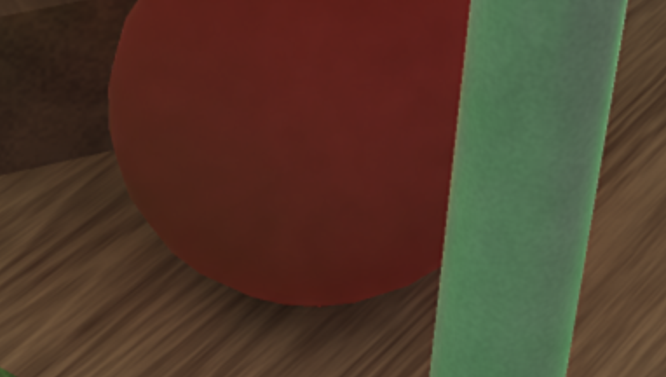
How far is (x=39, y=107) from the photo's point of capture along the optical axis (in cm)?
36.0

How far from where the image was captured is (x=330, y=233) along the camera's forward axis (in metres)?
0.305

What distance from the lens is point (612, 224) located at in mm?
363

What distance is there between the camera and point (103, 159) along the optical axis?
37.1 centimetres

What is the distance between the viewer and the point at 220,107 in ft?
0.988

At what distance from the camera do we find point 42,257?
346 mm

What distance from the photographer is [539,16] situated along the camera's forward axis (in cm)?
21.2
